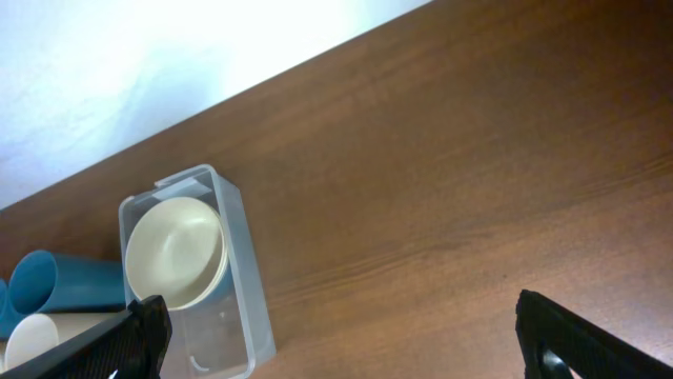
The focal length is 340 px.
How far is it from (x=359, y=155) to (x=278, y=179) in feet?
0.49

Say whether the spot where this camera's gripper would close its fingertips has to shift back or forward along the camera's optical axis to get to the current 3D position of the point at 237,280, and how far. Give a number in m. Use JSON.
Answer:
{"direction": "forward", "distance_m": 0.375}

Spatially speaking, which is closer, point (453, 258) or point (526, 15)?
point (453, 258)

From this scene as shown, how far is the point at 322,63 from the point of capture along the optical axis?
649mm

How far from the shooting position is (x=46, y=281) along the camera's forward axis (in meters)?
0.53

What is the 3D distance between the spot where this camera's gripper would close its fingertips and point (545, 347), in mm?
53

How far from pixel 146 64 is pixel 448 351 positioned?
0.64 meters

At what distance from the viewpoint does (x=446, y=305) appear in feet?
1.56

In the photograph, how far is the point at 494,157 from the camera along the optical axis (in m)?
0.51

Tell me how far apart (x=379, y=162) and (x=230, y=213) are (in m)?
0.25

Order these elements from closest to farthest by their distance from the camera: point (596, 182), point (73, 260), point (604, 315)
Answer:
1. point (604, 315)
2. point (596, 182)
3. point (73, 260)

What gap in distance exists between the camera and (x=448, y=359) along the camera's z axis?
1.502 ft

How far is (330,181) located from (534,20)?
42.7cm

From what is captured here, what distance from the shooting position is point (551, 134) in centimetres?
49.9

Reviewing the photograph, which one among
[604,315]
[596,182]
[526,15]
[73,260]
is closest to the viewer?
[604,315]

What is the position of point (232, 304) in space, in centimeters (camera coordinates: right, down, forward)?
(-16.7, 19.4, 56.7)

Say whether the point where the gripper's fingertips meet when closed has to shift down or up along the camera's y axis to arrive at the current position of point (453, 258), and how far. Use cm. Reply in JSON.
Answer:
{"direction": "down", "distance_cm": 6.6}

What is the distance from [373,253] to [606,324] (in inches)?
11.99

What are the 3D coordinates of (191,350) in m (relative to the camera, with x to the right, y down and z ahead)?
(-0.236, 0.270, 0.565)

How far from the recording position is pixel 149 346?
0.282 ft

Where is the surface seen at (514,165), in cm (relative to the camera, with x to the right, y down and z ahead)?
(26.8, -3.3, 50.1)

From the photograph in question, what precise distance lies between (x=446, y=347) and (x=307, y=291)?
0.22 m

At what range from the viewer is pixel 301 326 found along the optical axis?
52.5 cm

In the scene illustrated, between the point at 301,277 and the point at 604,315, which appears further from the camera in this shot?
the point at 301,277

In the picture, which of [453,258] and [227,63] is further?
[227,63]

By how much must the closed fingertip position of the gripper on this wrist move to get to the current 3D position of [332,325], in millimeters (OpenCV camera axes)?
(-1, 172, 418)

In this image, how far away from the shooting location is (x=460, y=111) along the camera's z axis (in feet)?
1.79
